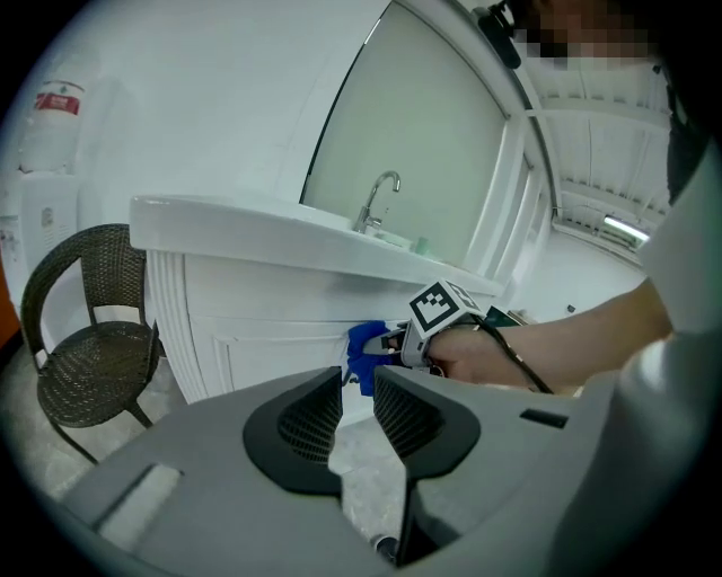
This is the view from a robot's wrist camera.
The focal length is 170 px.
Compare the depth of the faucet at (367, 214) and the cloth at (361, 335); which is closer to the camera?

That's the cloth.

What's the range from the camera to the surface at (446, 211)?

That's 106.6 centimetres.

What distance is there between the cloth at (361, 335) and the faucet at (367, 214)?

Approximately 52.8 centimetres.

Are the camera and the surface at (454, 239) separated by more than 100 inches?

nope

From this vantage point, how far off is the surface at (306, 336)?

Depth: 27.4 centimetres.

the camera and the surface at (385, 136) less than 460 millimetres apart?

nope

